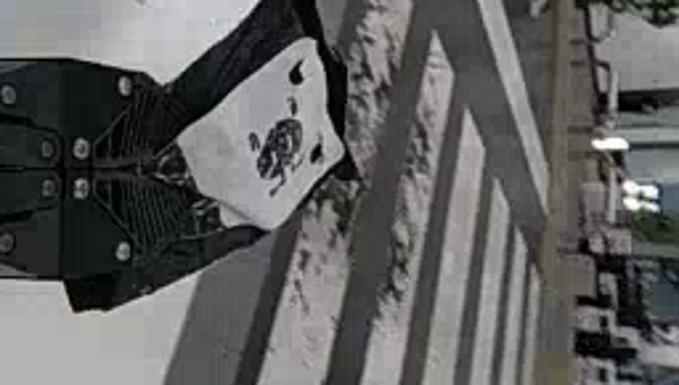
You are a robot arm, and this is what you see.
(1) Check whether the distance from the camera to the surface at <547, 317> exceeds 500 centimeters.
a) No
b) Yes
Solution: b
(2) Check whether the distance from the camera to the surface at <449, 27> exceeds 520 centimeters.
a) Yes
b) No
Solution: b
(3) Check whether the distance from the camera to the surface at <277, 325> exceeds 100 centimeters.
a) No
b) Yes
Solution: b
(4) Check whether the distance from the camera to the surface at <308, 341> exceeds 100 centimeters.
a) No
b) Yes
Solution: b
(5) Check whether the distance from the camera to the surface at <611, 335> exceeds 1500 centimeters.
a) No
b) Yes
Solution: a
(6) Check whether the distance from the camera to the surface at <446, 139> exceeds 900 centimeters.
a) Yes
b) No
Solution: b
